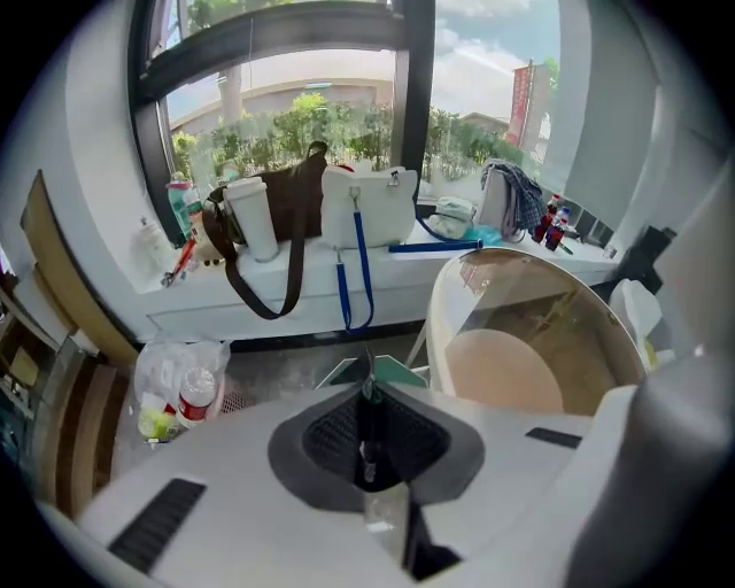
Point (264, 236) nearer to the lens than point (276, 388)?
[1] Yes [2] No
1

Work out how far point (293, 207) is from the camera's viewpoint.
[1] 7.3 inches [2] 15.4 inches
2

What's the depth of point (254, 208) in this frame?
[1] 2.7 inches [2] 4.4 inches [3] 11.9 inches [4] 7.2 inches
3

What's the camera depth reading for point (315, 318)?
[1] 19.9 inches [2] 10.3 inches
1

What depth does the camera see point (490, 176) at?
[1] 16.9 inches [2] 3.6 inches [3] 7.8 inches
1

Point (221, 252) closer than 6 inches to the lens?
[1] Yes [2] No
2

